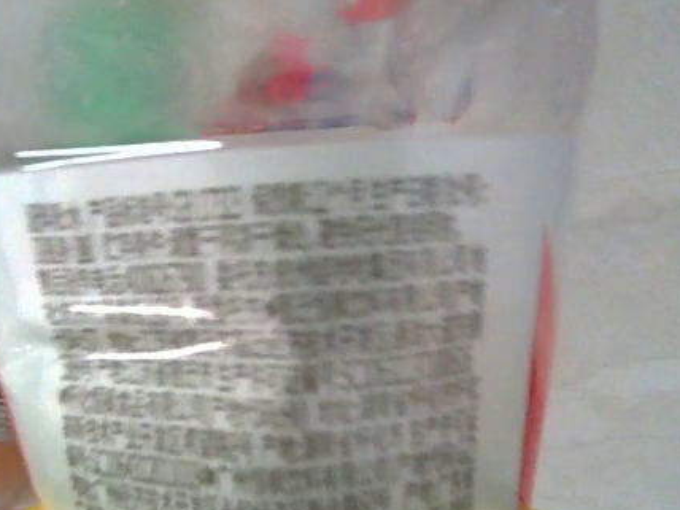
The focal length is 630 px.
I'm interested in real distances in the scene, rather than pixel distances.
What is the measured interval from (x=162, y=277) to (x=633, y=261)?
255 millimetres

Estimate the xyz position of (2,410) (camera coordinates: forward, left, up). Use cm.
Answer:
(28.3, 16.3, -7.5)

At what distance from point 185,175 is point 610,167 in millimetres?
255

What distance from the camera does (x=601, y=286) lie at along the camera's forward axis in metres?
0.272

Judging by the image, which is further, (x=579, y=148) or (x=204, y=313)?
(x=579, y=148)

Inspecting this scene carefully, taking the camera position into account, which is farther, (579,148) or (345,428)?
(579,148)

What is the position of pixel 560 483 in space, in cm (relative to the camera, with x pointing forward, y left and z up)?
(27.1, -9.3, -9.8)

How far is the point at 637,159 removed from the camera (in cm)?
27.2

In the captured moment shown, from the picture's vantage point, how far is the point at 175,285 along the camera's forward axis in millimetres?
55

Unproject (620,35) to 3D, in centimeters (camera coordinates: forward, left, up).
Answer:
(27.5, -11.6, 9.1)

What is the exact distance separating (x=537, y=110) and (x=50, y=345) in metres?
0.265

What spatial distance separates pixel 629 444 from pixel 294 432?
25.3 cm

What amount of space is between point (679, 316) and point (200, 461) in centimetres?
25.8

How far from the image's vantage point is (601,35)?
0.908ft

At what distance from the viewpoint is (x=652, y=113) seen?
0.891 ft

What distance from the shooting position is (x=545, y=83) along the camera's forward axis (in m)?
0.286

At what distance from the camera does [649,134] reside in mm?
271

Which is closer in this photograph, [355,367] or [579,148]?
[355,367]

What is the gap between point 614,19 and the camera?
276 millimetres

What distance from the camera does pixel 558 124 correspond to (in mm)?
280
